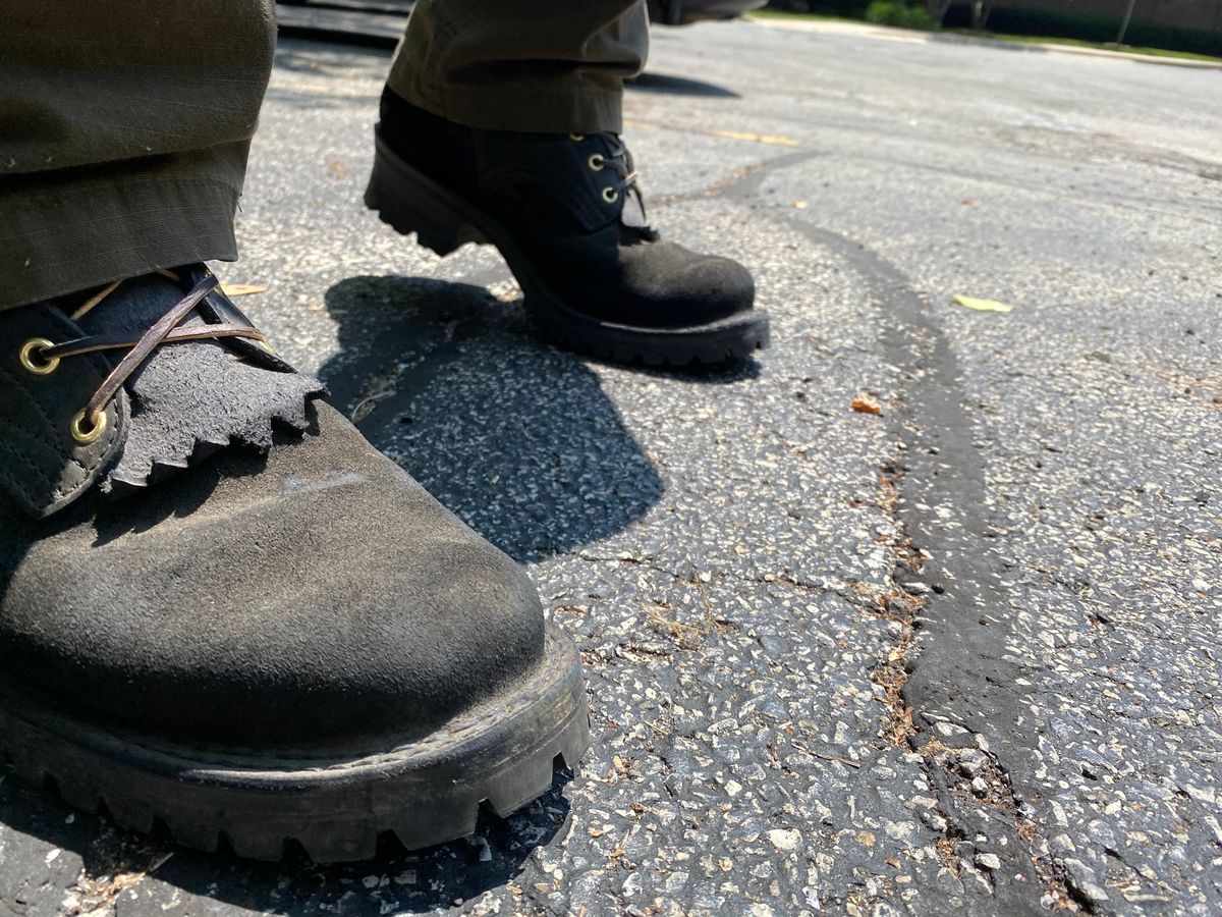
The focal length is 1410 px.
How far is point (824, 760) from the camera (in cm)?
56.9
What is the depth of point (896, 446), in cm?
78.3
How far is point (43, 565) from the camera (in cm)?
53.8
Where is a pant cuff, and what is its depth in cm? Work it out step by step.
Position in the image: (519, 103)
Edges: (387, 84), (622, 112)
Size in the image = √((622 − 387)² + (112 − 84)²) = 237 px
Physical size ≈ 14.2 cm
Depth = focal length × physical size / size in the image = 1410 × 14.2 / 237 = 84.5 cm
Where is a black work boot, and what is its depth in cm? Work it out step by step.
Position in the image: (563, 236)
Edges: (377, 129), (762, 346)
Size in the image = √((762 − 377)² + (346 − 129)²) = 442 px
Physical size ≈ 26.7 cm
Depth = focal length × physical size / size in the image = 1410 × 26.7 / 442 = 85.2 cm
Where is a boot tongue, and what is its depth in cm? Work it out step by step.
Position in the image: (191, 389)
Edges: (85, 316), (270, 442)
Size in the image = √((270 − 85)² + (442 − 316)²) = 224 px
Physical size ≈ 9.0 cm
Depth = focal length × physical size / size in the image = 1410 × 9.0 / 224 = 56.7 cm
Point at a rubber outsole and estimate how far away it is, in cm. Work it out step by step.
Position in the image: (544, 308)
Edges: (368, 187), (745, 356)
Size in the image = √((745 − 368)² + (356 − 187)²) = 413 px
Physical size ≈ 25.4 cm
Depth = focal length × physical size / size in the image = 1410 × 25.4 / 413 = 86.7 cm
